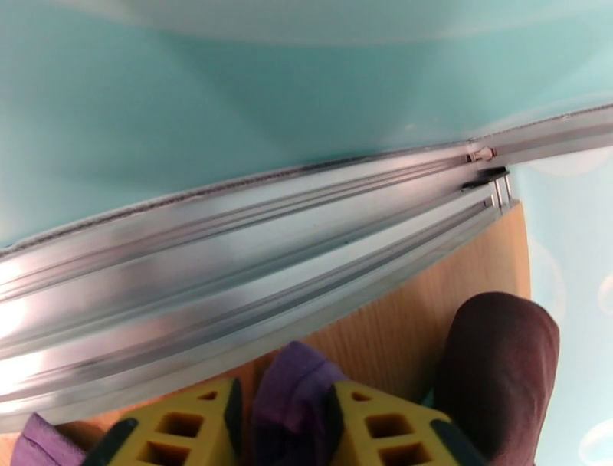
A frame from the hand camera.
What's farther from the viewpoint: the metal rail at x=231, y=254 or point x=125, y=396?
the metal rail at x=231, y=254

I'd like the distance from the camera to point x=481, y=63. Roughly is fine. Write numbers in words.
sixty-six millimetres

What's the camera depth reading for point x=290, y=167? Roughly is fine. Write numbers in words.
one hundred sixty-eight millimetres

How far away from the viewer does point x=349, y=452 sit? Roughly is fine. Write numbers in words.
sixty millimetres

